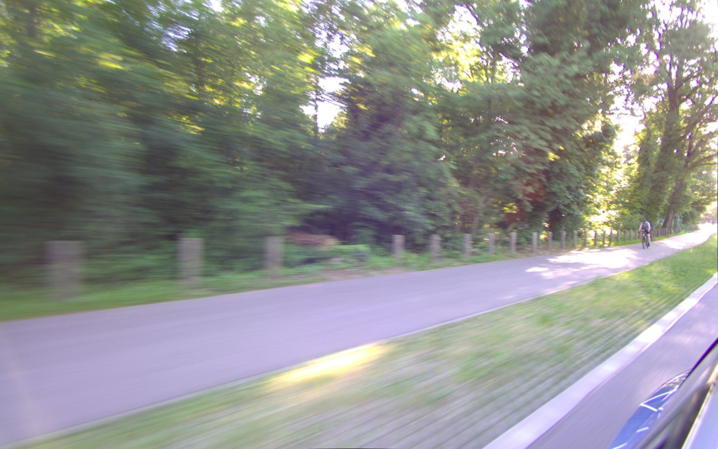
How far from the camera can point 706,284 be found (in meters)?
9.28

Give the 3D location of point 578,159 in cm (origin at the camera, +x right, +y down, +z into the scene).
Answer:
(1028, -270, 1702)

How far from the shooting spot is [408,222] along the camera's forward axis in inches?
419

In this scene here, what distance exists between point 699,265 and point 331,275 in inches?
516

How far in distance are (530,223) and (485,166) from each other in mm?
3571

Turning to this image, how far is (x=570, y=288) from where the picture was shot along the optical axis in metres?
7.82

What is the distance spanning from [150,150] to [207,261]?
3852 mm

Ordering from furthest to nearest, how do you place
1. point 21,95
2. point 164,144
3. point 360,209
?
1. point 360,209
2. point 164,144
3. point 21,95

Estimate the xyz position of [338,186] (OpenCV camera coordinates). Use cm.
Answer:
(-55, -117, 1318)

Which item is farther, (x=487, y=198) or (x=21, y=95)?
(x=487, y=198)

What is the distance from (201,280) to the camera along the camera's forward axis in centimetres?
663

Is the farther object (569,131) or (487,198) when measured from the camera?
(569,131)

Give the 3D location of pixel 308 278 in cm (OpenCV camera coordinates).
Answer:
(-97, 118, 785)

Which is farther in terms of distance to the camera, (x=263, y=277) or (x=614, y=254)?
(x=614, y=254)

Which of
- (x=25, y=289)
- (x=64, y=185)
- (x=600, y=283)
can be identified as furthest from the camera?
(x=600, y=283)

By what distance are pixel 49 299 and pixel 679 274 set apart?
46.9 ft

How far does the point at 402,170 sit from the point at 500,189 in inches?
237

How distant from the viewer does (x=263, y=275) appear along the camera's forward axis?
755cm

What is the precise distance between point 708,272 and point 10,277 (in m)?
17.3

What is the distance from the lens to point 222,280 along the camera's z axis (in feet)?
22.4

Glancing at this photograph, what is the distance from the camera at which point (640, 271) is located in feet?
35.1

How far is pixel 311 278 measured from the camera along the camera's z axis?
7799 mm

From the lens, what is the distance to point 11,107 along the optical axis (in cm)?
467
